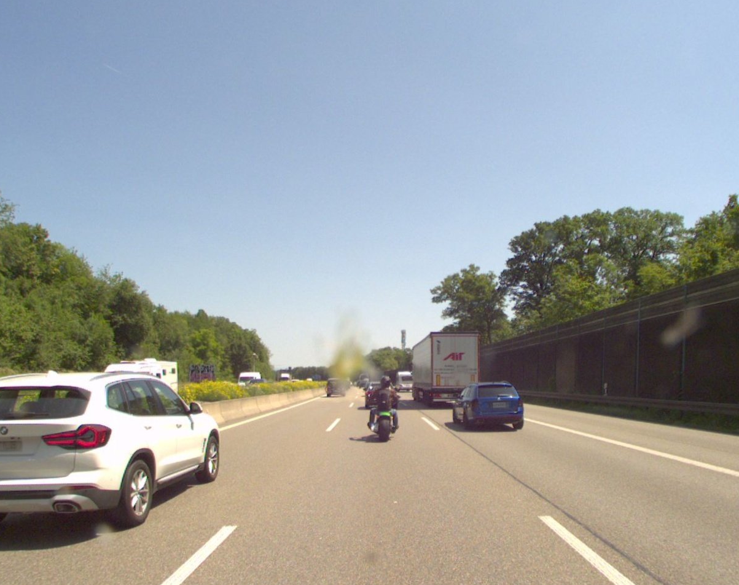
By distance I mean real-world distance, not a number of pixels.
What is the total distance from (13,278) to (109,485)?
74480 millimetres

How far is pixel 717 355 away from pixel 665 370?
11.9 ft

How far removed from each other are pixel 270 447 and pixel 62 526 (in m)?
9.00

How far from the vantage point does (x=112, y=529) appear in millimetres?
5655

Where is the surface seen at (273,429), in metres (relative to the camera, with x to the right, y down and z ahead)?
(-3.13, 4.43, 18.97)

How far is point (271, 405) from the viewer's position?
108 ft

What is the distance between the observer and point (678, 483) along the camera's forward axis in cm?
821

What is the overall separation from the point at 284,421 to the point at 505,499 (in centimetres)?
1675

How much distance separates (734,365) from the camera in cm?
1918

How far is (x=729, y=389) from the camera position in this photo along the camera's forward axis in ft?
63.5

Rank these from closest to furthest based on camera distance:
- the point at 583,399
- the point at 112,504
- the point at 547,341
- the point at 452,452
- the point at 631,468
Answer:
the point at 112,504, the point at 631,468, the point at 452,452, the point at 583,399, the point at 547,341

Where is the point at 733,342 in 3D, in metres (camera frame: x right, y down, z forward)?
(11.93, 1.68, 19.35)

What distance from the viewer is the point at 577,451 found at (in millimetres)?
12143

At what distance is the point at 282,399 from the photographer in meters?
37.5

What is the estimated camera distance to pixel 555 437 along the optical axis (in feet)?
50.3

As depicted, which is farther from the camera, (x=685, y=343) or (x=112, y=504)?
(x=685, y=343)

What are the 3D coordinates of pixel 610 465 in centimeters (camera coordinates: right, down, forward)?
(418, 296, 994)

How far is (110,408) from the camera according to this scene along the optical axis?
653cm

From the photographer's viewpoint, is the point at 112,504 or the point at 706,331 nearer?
the point at 112,504

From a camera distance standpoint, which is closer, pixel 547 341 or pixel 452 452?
pixel 452 452

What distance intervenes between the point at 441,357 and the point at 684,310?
38.8ft

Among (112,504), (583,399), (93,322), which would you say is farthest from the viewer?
(93,322)

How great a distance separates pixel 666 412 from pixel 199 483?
17238mm
